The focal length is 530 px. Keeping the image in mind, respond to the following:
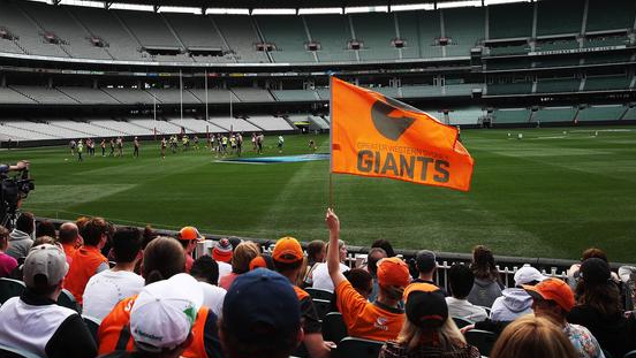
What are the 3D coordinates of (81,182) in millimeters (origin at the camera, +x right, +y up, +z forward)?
(-12167, -179, 26986)

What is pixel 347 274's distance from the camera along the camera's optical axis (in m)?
6.12

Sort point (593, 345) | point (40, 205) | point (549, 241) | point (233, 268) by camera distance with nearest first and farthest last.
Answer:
point (593, 345), point (233, 268), point (549, 241), point (40, 205)

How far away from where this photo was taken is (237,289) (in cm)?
228

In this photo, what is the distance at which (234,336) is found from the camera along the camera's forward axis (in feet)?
7.34

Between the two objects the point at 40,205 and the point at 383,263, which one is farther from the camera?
the point at 40,205

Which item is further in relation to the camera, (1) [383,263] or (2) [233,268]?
(2) [233,268]

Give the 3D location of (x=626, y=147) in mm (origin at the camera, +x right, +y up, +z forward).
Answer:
(21874, 2214, 38641)

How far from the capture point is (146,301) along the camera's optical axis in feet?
8.76

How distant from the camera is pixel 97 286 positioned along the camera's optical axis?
4987 mm

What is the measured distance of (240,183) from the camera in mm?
25482

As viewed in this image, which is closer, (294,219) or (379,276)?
(379,276)

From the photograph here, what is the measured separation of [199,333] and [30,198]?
21345mm

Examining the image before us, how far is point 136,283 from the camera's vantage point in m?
4.98

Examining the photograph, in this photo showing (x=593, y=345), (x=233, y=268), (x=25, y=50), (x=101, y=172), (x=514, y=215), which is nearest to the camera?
(x=593, y=345)

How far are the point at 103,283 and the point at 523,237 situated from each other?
36.1ft

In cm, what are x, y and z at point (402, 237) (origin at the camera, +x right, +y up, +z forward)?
(215, -150, 1368)

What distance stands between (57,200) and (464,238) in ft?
52.5

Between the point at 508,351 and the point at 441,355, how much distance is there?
1.38 metres

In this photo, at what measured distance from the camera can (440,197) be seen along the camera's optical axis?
67.2 feet

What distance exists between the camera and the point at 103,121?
7841 centimetres

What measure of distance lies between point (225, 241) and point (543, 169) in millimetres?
23072

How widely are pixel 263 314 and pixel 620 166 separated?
1172 inches
